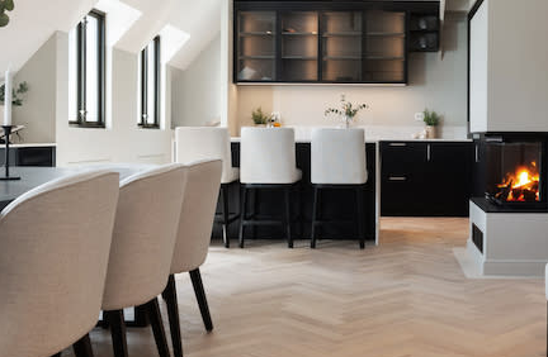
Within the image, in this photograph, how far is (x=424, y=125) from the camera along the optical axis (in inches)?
336

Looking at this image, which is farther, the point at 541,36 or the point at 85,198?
the point at 541,36

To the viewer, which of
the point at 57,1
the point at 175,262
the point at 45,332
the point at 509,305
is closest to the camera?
the point at 45,332

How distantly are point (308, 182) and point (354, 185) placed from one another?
463mm

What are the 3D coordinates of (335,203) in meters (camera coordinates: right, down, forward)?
(0.54, 0.21, 5.99)

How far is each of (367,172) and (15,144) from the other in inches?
109

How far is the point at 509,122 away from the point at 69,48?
13.3 ft

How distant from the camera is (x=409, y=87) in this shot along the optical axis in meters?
8.57

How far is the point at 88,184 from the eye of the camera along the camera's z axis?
5.88 ft

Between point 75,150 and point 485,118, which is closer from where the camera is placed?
point 485,118

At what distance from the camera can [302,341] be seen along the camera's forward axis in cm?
304

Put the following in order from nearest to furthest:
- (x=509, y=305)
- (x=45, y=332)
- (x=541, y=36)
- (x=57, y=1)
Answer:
(x=45, y=332), (x=509, y=305), (x=541, y=36), (x=57, y=1)

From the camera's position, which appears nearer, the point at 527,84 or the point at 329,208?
the point at 527,84

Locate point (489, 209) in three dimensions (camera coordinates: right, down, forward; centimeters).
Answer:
(143, 21, 450)

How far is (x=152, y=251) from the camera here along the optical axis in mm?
2353

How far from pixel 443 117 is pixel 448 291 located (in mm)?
4876

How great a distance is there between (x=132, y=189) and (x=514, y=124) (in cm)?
307

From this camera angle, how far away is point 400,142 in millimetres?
7851

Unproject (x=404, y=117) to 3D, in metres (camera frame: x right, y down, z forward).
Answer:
(1.64, -0.77, 8.61)

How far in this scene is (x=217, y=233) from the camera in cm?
618

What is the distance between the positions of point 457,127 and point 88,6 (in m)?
4.45

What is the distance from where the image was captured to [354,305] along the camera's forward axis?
3.67 m

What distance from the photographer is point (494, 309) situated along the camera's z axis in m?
3.52
